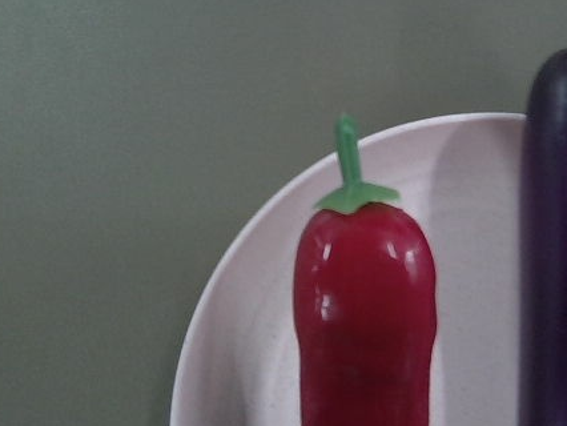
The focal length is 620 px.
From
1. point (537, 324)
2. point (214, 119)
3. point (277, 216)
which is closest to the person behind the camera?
point (537, 324)

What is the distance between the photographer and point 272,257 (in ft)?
0.74

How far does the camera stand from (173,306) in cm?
26.1

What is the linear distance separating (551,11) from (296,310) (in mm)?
174

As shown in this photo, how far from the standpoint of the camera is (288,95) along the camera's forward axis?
0.834 ft

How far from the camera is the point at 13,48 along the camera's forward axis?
0.28 metres

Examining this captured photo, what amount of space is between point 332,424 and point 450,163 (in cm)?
11.9

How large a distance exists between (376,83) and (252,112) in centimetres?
5.2

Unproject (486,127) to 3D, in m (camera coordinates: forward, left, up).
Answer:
(0.212, -0.071, 0.030)

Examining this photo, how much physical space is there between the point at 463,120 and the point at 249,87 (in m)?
0.09

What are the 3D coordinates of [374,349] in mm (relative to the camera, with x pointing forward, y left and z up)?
(132, -19, -29)

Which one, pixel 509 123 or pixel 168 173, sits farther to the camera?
pixel 168 173

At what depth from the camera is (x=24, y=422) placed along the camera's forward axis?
27.1 centimetres

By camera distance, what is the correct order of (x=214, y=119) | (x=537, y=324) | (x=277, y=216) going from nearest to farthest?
1. (x=537, y=324)
2. (x=277, y=216)
3. (x=214, y=119)

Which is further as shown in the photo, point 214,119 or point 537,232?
point 214,119

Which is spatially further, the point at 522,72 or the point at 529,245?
the point at 522,72

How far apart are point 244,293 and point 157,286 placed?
53 millimetres

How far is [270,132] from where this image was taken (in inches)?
10.02

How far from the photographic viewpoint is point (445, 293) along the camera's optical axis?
23.2cm

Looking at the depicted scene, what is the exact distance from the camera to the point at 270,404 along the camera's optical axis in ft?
0.77

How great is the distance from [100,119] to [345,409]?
0.18 m

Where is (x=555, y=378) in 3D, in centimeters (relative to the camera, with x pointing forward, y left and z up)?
(18.5, -8.2, -5.0)

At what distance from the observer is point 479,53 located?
0.792 ft
